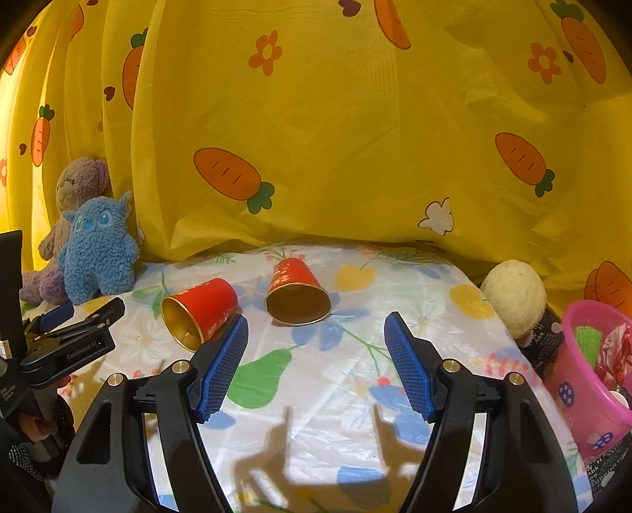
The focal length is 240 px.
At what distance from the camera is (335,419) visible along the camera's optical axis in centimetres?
18.1

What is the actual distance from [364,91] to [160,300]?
1.345 feet

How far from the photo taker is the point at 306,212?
39.6 cm

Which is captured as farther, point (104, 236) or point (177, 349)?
point (104, 236)

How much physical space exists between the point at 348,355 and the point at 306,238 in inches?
9.26

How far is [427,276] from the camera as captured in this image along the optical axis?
0.341 meters

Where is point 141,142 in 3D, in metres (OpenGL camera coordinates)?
(-0.263, 0.177, -0.272)

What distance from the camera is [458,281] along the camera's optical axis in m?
0.332

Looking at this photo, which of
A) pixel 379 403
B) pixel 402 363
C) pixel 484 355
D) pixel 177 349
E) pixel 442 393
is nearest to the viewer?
pixel 442 393

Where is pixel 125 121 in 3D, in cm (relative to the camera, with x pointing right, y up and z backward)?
(-36.0, 26.1, -30.5)

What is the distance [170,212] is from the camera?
0.354 metres

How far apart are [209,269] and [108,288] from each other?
0.671ft

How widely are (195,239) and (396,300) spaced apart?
0.337m

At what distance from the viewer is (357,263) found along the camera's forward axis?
1.268ft

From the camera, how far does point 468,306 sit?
0.935ft

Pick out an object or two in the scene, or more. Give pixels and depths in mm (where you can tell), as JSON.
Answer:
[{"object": "pink bin", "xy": [593, 379]}, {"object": "floral tablecloth", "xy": [316, 426], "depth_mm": 175}, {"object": "cream ball", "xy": [514, 296], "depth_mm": 290}]

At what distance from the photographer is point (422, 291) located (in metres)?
0.314
